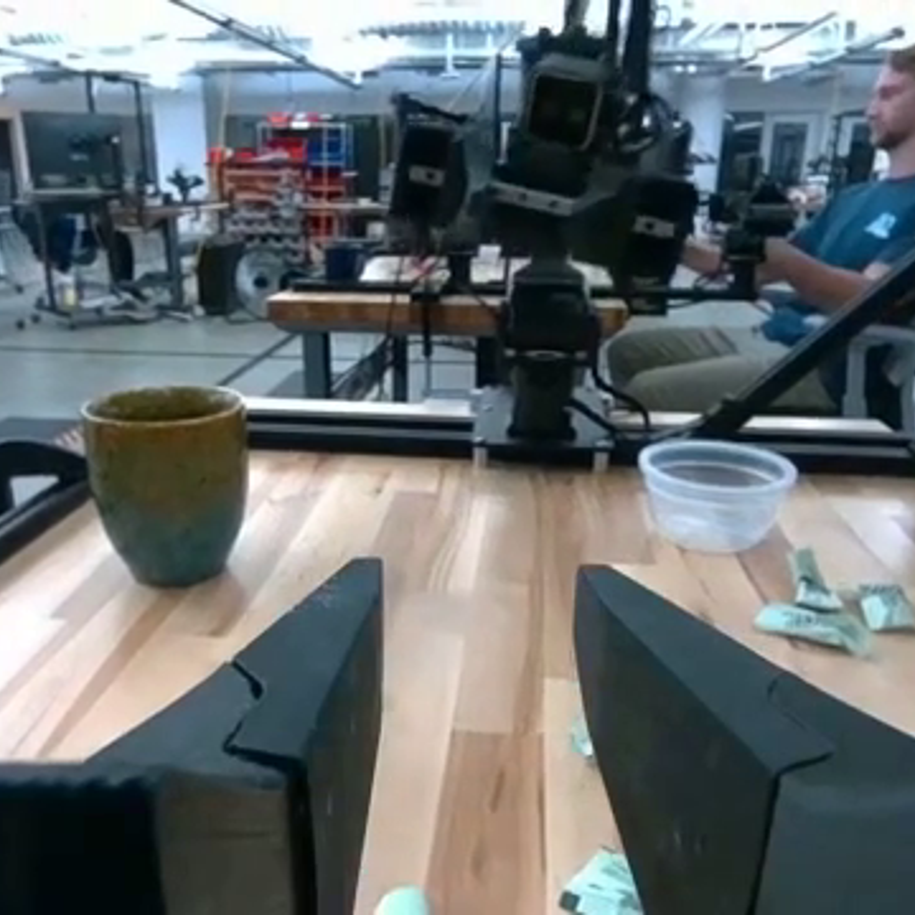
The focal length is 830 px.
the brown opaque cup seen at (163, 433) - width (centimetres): 9
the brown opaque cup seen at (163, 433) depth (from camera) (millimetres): 485
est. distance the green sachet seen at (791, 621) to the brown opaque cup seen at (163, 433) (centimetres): 39
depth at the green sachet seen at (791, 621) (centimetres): 48
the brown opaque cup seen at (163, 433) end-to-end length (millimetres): 133
